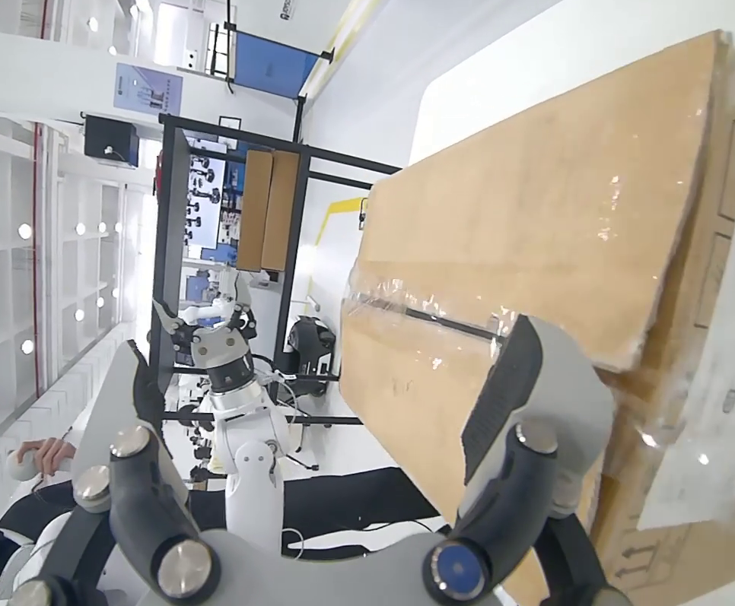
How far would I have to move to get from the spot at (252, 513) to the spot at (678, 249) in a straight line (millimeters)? 535mm
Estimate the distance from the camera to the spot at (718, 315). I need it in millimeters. 142mm
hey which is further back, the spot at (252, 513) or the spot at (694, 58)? the spot at (252, 513)
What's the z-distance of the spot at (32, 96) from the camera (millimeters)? 2767mm
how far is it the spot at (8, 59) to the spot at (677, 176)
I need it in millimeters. 4432mm
